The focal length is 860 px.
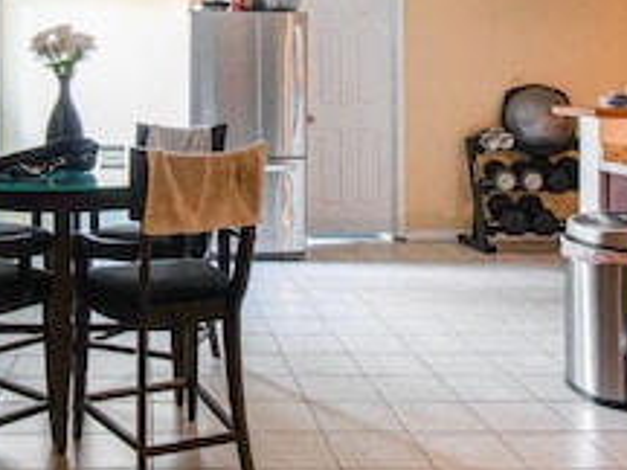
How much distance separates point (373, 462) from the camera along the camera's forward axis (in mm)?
2938

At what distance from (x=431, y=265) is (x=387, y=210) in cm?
95

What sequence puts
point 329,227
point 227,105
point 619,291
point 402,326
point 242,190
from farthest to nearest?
point 329,227 → point 227,105 → point 402,326 → point 619,291 → point 242,190

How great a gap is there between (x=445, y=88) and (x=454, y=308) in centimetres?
243

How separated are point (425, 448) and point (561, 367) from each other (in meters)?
1.20

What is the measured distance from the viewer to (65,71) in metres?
3.16

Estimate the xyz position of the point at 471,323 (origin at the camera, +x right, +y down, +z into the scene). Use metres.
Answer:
(0.77, 0.43, 4.73)

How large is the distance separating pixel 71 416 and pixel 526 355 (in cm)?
214

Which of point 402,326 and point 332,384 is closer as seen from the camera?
point 332,384

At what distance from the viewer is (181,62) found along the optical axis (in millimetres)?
6483

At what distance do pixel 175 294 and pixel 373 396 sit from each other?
3.97 ft

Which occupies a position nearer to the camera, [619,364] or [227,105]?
[619,364]

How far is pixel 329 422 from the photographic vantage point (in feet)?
10.7

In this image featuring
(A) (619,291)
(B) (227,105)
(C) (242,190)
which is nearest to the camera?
(C) (242,190)

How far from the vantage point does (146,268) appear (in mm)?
2509

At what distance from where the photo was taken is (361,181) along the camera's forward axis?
6938 millimetres

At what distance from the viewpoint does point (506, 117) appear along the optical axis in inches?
272

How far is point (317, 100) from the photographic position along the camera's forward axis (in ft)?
22.3

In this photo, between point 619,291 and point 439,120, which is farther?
point 439,120

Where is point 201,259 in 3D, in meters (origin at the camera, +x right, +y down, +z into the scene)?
(-0.41, 0.08, 3.07)

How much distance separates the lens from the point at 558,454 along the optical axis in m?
3.12

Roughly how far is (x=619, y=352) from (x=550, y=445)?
0.60 metres

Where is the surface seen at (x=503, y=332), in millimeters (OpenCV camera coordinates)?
(899, 460, 4589)
